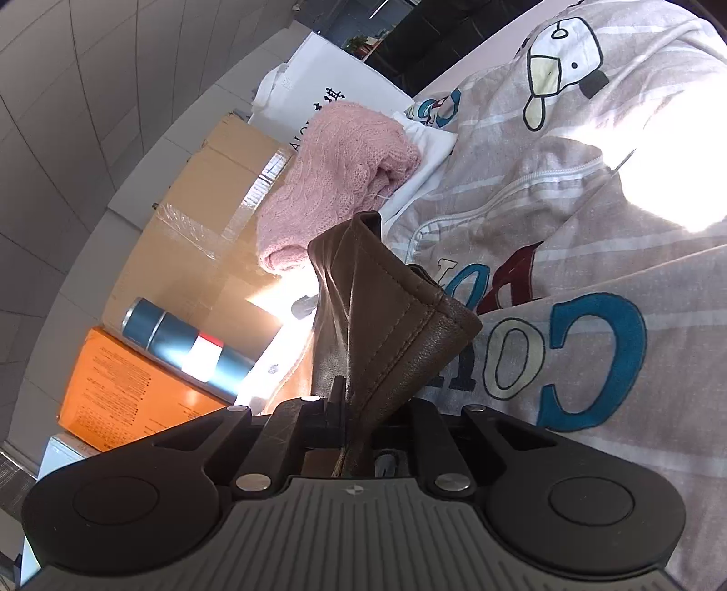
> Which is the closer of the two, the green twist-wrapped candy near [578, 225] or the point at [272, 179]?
Not in frame.
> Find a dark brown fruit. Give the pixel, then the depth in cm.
Dark brown fruit not visible.
> depth of the pink sweater near [336, 177]
30.8 centimeters.
